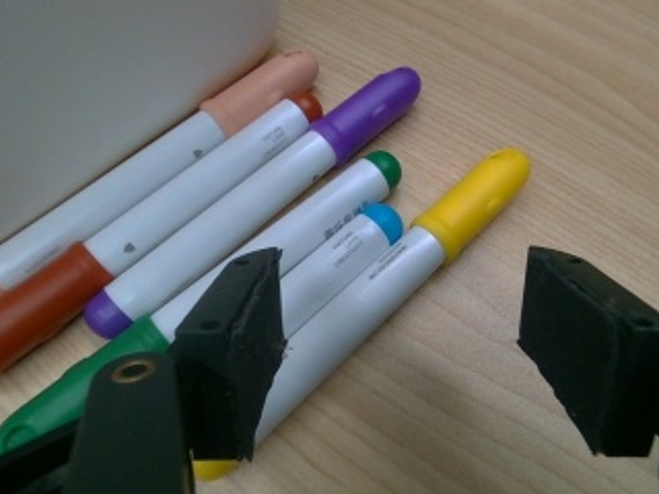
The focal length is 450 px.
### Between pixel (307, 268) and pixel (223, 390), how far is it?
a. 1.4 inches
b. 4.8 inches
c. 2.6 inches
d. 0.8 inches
c

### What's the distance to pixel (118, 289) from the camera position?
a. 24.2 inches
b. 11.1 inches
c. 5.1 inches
c

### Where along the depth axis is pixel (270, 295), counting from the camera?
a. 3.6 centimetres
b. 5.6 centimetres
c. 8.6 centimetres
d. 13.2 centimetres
c

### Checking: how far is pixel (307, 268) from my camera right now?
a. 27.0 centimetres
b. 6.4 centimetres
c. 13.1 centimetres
c

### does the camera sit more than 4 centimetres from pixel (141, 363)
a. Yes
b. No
a

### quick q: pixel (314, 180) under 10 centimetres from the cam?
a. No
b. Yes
a

